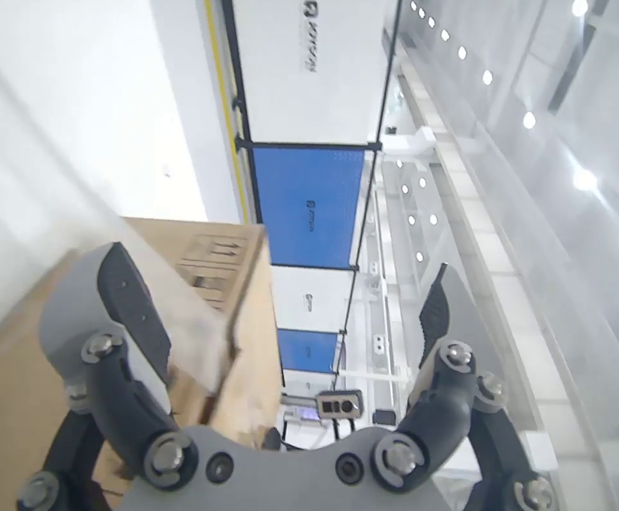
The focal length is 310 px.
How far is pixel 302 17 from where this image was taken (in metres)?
1.837

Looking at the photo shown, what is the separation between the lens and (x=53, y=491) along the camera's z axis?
0.196ft

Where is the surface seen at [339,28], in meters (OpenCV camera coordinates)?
(0.186, -1.406, 1.866)

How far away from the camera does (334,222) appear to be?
296.4 cm

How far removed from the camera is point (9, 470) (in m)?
0.130

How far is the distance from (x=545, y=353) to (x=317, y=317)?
4.011 m

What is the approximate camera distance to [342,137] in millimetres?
2373

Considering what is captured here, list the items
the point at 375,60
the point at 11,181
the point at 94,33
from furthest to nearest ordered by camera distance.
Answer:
the point at 375,60 → the point at 94,33 → the point at 11,181

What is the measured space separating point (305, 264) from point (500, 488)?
334.9 cm

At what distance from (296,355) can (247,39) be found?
4.147 metres

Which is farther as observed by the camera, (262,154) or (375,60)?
(262,154)

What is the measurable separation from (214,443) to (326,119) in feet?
8.077

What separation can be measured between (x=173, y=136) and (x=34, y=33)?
21.1 cm

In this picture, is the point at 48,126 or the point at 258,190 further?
the point at 258,190

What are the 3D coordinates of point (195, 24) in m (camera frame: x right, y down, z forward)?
(-0.633, -1.292, 1.613)

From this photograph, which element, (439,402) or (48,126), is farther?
(48,126)

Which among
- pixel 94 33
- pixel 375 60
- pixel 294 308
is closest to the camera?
pixel 94 33

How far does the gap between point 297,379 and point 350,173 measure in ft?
12.896

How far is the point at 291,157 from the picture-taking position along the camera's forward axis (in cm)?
253.3

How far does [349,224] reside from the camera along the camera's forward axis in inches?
116.28

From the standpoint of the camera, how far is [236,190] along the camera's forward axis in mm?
2551

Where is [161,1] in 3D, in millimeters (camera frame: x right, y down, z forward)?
(-673, -1160, 1289)

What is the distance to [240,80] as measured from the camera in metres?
2.138
